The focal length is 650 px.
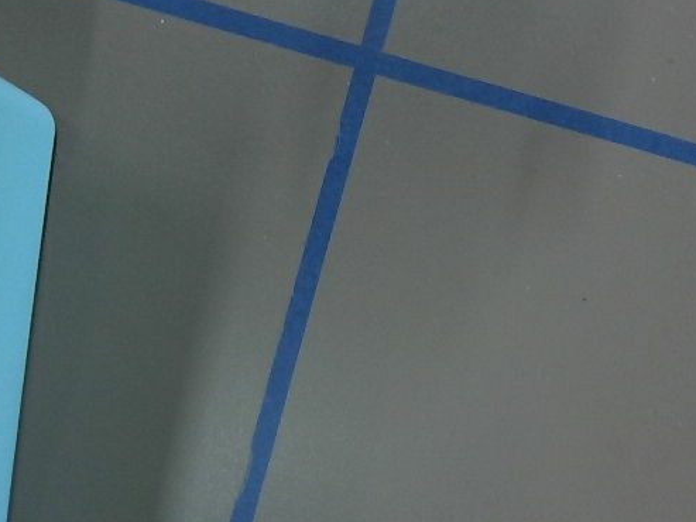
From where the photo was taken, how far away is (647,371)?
1.035ft

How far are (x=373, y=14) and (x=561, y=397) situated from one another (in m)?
0.199

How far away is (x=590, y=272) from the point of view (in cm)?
30.8

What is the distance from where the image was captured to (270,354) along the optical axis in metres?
0.301

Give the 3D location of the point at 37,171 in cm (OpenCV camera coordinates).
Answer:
(-12.6, -3.6, 26.2)

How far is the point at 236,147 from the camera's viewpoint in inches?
11.40

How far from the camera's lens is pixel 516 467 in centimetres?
31.6

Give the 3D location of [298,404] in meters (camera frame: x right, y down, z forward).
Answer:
(-0.023, 0.066, 0.305)

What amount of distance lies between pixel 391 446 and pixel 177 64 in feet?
0.658

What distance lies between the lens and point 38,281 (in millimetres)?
289

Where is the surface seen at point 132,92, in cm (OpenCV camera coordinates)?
(-9.5, -7.4, 28.4)

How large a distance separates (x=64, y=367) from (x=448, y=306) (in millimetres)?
176

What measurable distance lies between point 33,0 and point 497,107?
211 millimetres

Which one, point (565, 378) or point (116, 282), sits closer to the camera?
point (116, 282)

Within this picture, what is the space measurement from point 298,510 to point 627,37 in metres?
0.268

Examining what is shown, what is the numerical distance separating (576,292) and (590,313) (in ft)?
0.041

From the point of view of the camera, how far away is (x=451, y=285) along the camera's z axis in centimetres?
30.4

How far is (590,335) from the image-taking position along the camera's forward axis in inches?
12.27

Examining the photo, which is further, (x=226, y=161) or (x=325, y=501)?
(x=325, y=501)

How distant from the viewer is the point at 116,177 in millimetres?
287
